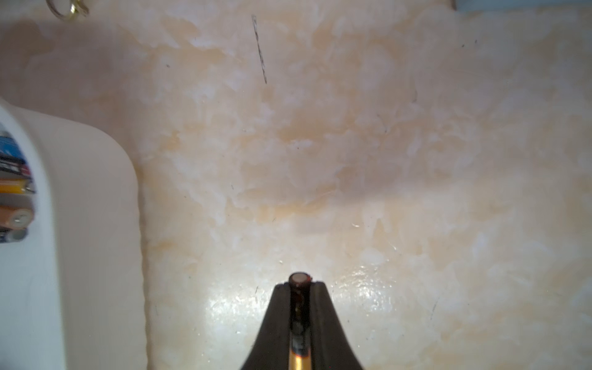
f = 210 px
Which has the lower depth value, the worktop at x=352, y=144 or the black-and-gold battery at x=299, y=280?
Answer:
the black-and-gold battery
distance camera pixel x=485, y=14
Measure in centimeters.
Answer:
13.9 centimeters
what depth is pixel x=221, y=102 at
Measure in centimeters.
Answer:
15.0 centimeters
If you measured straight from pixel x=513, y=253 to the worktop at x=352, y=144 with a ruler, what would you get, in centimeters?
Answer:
13.9 centimeters
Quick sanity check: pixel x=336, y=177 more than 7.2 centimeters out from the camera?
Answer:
yep
